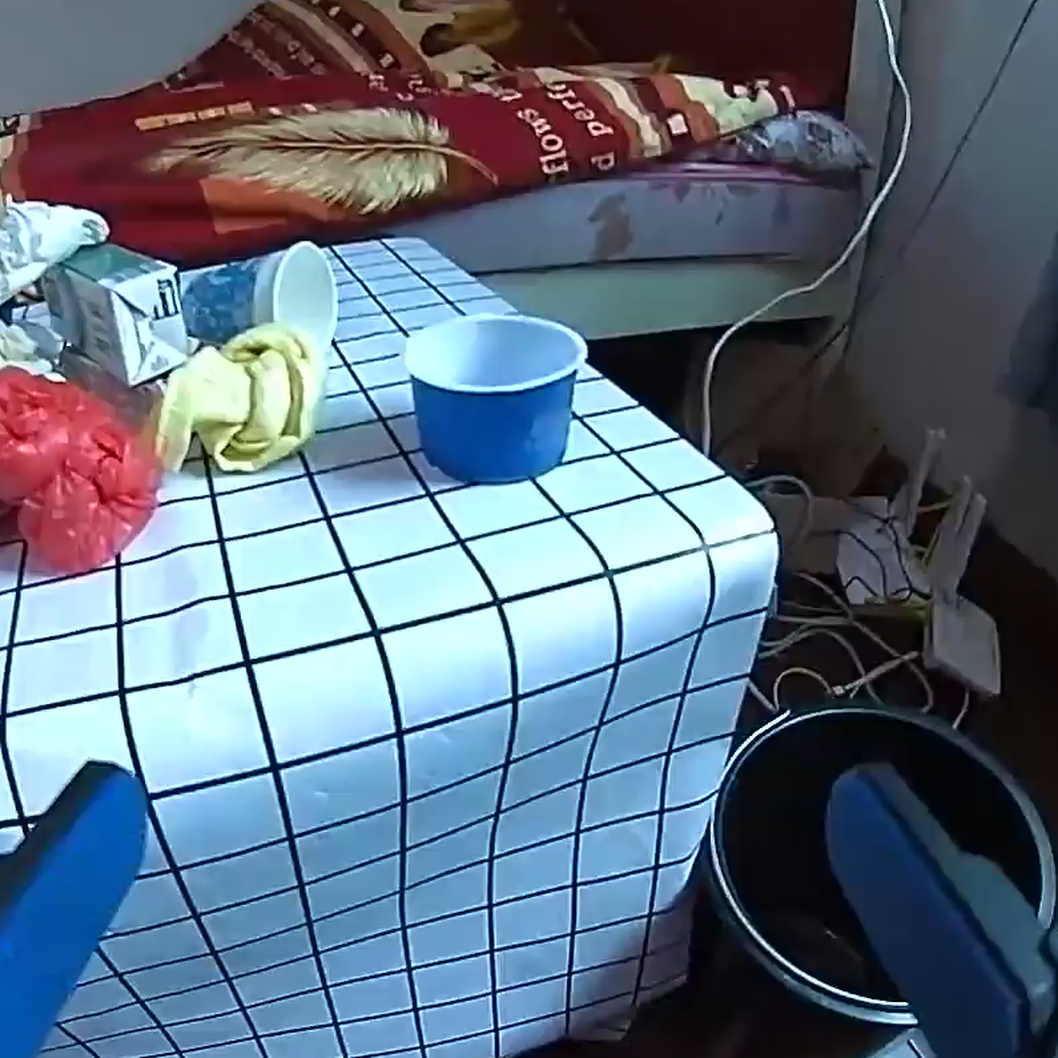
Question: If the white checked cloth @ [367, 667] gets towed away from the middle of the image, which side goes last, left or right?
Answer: right

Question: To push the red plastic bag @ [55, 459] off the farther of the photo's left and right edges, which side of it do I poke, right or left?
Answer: left

